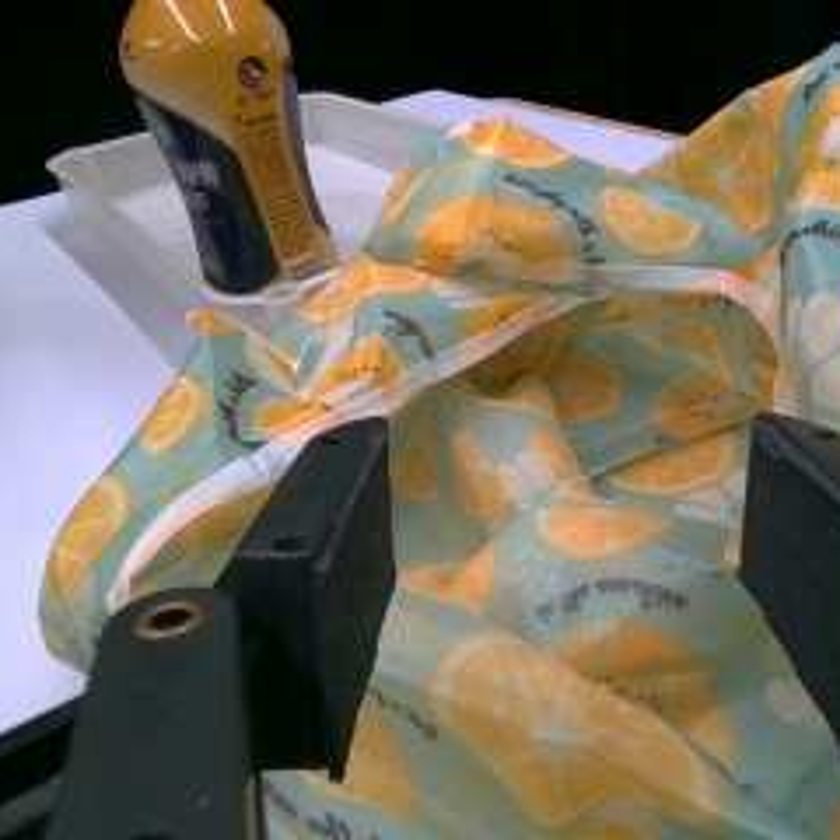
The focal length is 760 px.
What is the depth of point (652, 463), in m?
0.255
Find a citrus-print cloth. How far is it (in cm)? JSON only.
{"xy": [831, 271], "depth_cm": 14.1}
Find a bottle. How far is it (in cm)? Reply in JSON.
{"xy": [204, 47], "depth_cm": 27.0}
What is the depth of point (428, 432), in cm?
22.9
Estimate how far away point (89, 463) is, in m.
0.288
